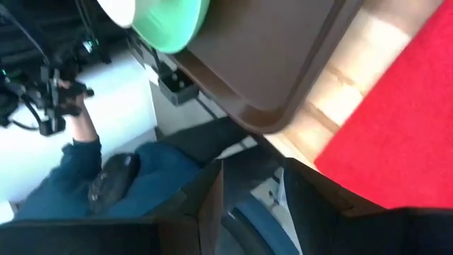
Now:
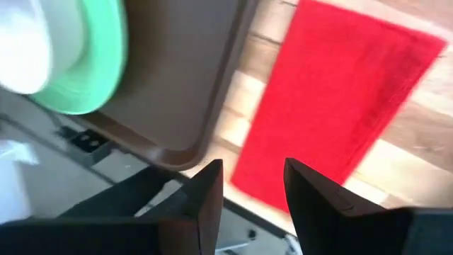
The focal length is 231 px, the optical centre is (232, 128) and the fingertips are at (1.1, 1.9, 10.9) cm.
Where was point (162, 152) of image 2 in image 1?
[243, 107]
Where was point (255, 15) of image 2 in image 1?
out of view
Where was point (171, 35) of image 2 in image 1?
out of view
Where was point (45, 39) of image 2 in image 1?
out of view
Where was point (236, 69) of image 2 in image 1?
[361, 10]
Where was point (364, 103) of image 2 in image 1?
out of view
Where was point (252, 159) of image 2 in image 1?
[350, 143]
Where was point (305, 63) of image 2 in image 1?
out of view
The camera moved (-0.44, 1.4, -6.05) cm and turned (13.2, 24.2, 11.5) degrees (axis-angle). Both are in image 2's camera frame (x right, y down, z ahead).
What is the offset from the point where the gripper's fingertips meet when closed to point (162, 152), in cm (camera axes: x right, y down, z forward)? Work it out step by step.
Match in image 1: (243, 107)
Lens distortion: small
Without the rotation = (243, 107) rotated by (-13.2, -24.2, -11.5) degrees = (142, 170)
Disparity in x = 142 − 162 = -20 px
Pixels from centre = 142 − 232 = -90 px
Depth = (focal length × move right − pixels from centre × move ahead) / disparity = (231 × (-0.44) − (-90) × (-6.05)) / (-20) = (-101.64 − 544.5) / (-20) = -646.14 / (-20) = 32.3 cm
Right of the camera = (x − centre x) × depth / focal length = (162 − 232) × 32.3 / 231 = -9.8 cm
Down from the camera = (y − centre y) × depth / focal length = (152 − 128) × 32.3 / 231 = 3.4 cm
Offset = (right, down, depth) − fingertips = (-9.8, 3.4, 32.3) − (1.1, 1.9, 10.9) = (-10.9, 1.5, 21.4) cm
Between the fingers? no
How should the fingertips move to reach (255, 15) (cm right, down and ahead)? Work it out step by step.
Match in image 1: out of view, so can't triangulate
Estimated depth ≈ 19.7 cm
Right of the camera ≈ 2.0 cm
Down from the camera ≈ -9.8 cm
Offset = (right, down, depth) − fingertips = (2.0, -9.8, 19.7) − (1.1, 1.9, 10.9) = (0.9, -11.7, 8.8) cm
Between the fingers? no
